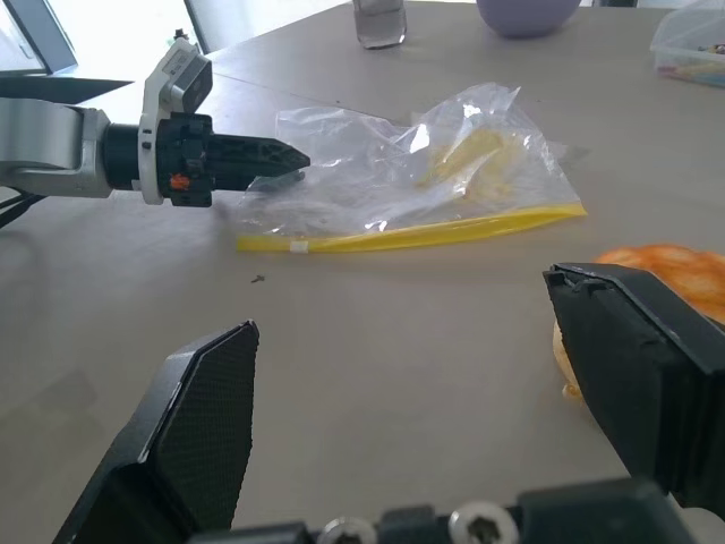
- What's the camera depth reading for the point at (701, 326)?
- 63 mm
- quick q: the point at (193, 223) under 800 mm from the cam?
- Yes
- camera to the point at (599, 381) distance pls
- 78 mm
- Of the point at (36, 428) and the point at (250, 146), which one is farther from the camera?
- The point at (250, 146)
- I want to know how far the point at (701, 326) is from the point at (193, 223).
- 336 mm
